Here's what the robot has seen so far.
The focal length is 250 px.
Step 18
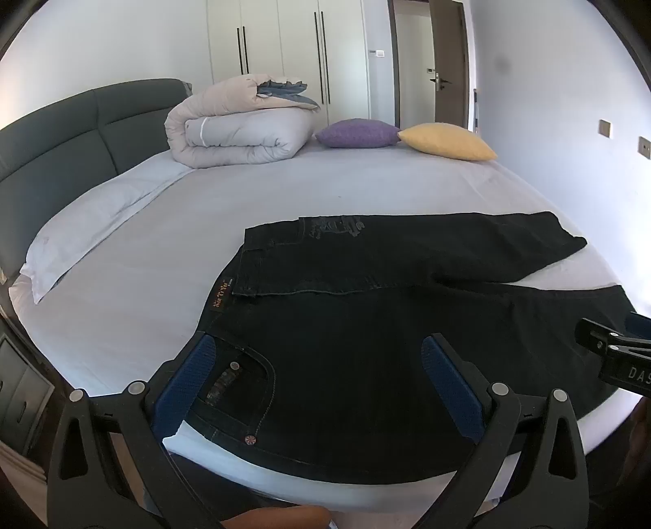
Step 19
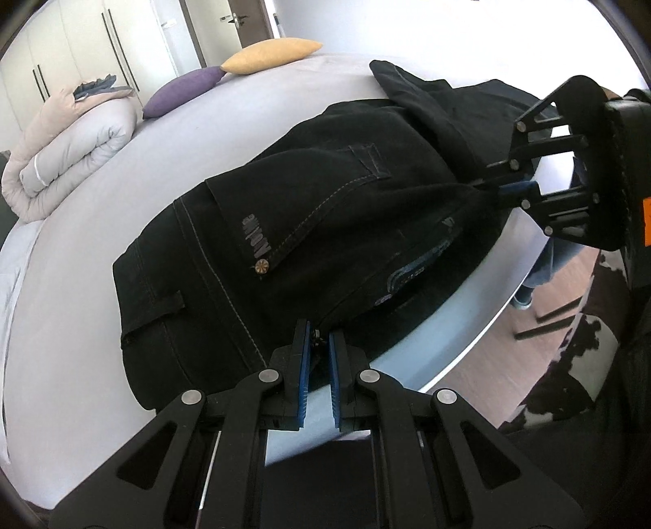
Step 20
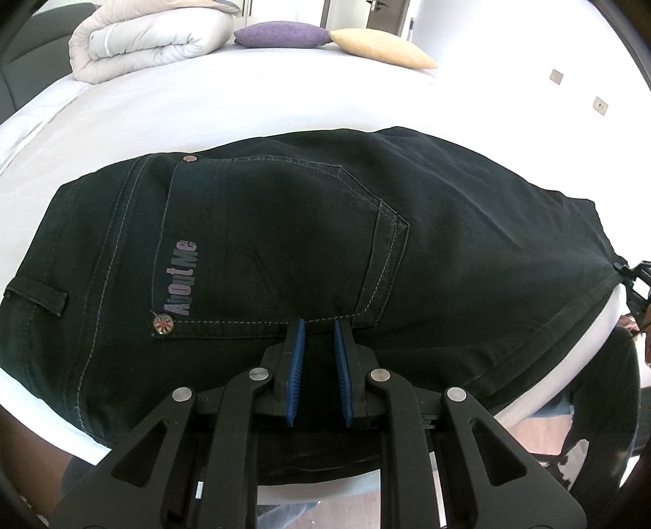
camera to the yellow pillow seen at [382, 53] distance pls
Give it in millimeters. About 652 mm.
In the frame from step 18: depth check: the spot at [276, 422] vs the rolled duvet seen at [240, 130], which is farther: The rolled duvet seen at [240, 130], by depth.
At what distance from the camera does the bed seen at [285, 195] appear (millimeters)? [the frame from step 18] The camera is 703 mm from the bed seen at [285, 195].
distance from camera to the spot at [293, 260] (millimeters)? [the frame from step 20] Looks like 152 mm.
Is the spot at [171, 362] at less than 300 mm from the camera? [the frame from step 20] yes
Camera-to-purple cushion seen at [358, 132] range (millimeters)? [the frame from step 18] The purple cushion seen at [358, 132] sits about 1060 mm away.
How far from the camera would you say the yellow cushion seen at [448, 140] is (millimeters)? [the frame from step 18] About 863 mm.
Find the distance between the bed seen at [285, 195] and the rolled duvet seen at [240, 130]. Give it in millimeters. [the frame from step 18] 536 mm
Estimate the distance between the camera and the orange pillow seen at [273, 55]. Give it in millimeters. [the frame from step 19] Looks like 737 mm.
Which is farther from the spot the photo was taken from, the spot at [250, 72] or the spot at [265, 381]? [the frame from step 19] The spot at [250, 72] lies farther out.
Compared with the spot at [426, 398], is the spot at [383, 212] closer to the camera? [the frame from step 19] no
